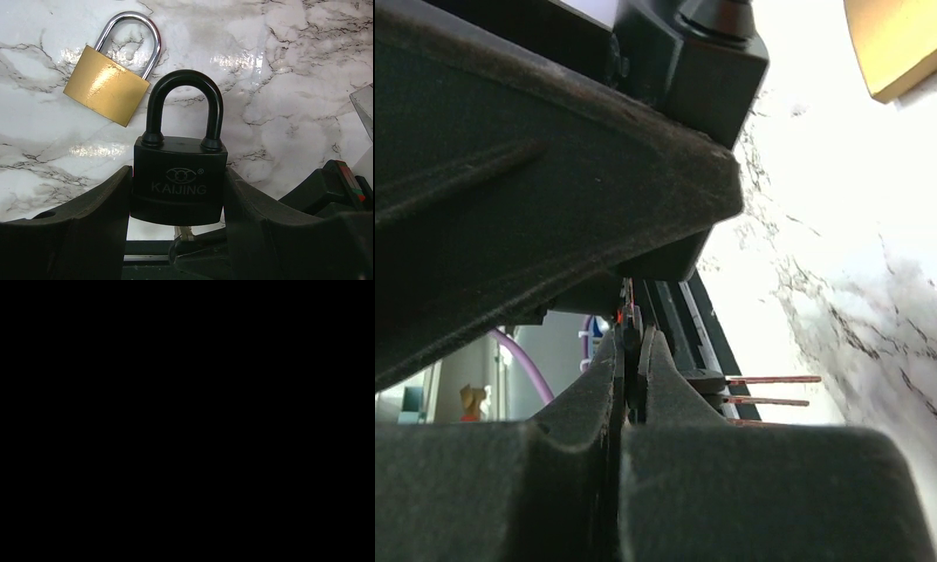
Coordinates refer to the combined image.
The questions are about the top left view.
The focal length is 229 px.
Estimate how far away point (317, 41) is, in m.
0.236
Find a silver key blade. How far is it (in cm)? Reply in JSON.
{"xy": [185, 233], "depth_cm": 17.1}
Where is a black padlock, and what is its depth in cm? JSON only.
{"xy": [178, 175], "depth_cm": 12.5}
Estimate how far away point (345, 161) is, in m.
0.273
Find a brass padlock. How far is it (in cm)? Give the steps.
Location: (107, 84)
Opposite edges: (93, 110), (144, 15)
Size in pixels = √((144 - 93)² + (110 - 15)²) = 108 px
True size ≈ 10.0 cm
Depth = focal length · true size / size in pixels = 229 · 10.0 / 108 = 21.2 cm
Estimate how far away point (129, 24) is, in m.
0.216
